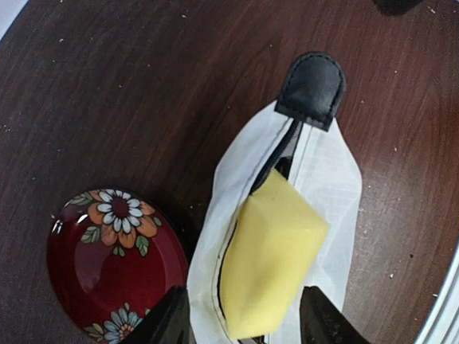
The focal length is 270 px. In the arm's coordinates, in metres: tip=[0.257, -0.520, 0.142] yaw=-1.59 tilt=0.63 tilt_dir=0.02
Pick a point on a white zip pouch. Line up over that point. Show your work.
White zip pouch: at (294, 137)
Where the gripper would land: (247, 283)
Gap right in the picture ~ 0.024 m
Gap up in the picture ~ 0.073 m
Picture right, in the arm's axes = (cos(yaw), sin(yaw)) = (cos(-1.59), sin(-1.59)) = (-0.019, -1.000)
Picture up, in the arm's axes = (-sin(yaw), cos(yaw)) = (1.000, -0.019)
Move = gap right * picture right + gap up * picture up = 0.024 * (-0.019, -1.000) + 0.073 * (1.000, -0.019) = (0.073, -0.025) m
Target = tip + move = (0.257, -0.520) + (0.073, -0.025) = (0.330, -0.545) m
Distance to move = sqrt(0.073**2 + (-0.025)**2) = 0.077 m
Lined up to begin with (within 0.02 m)? 0.077 >= 0.02, so no
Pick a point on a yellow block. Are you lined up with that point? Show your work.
Yellow block: at (280, 232)
Where the gripper would land: (247, 283)
Gap right in the picture ~ 0.013 m
Gap up in the picture ~ 0.026 m
Picture right, in the arm's axes = (cos(yaw), sin(yaw)) = (cos(-1.59), sin(-1.59)) = (-0.019, -1.000)
Picture up, in the arm's axes = (-sin(yaw), cos(yaw)) = (1.000, -0.019)
Move = gap right * picture right + gap up * picture up = 0.013 * (-0.019, -1.000) + 0.026 * (1.000, -0.019) = (0.026, -0.013) m
Target = tip + move = (0.257, -0.520) + (0.026, -0.013) = (0.283, -0.533) m
Distance to move = sqrt(0.026**2 + (-0.013)**2) = 0.029 m
Lined up (within 0.02 m)? 0.029 >= 0.02, so no
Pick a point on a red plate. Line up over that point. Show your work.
Red plate: at (117, 256)
Where the gripper would land: (247, 283)
Gap right in the picture ~ -0.123 m
Gap up in the picture ~ -0.009 m, after correcting for the viewing angle (in raw pixels, the point is above the landing spot)
Picture right, in the arm's axes = (cos(yaw), sin(yaw)) = (cos(-1.59), sin(-1.59)) = (-0.019, -1.000)
Picture up, in the arm's axes = (-sin(yaw), cos(yaw)) = (1.000, -0.019)
Move = gap right * picture right + gap up * picture up = -0.123 * (-0.019, -1.000) + (-0.009) * (1.000, -0.019) = (-0.007, 0.123) m
Target = tip + move = (0.257, -0.520) + (-0.007, 0.123) = (0.250, -0.397) m
Distance to move = sqrt((-0.007)**2 + 0.123**2) = 0.123 m
Lined up to begin with (within 0.02 m)? 0.123 >= 0.02, so no
